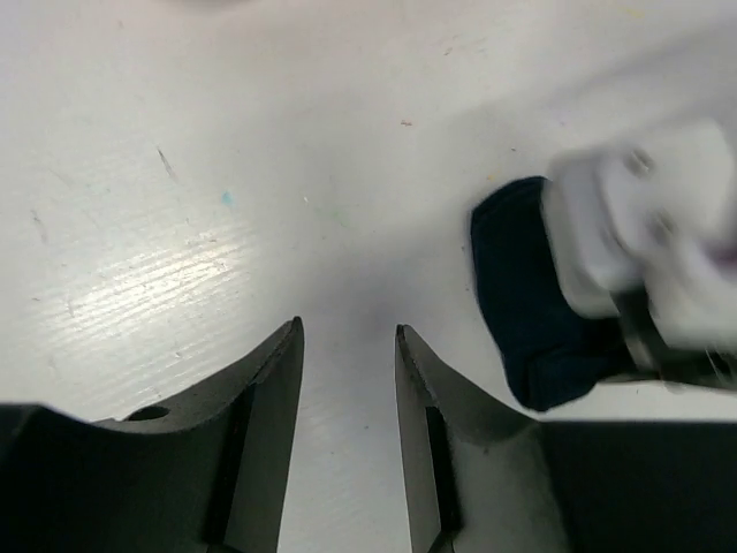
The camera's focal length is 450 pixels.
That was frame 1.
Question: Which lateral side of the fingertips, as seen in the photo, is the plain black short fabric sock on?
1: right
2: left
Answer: 1

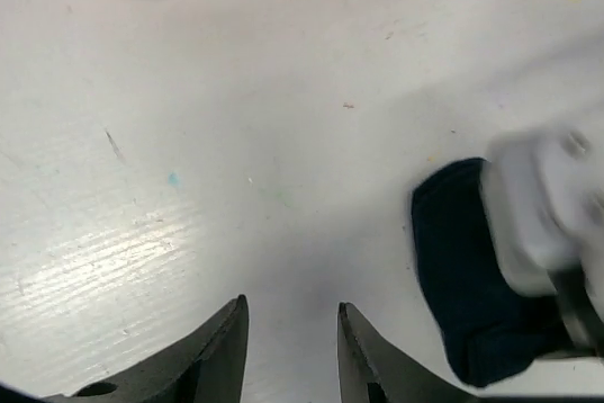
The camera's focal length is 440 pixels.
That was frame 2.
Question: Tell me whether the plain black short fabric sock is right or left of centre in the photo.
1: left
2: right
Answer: 2

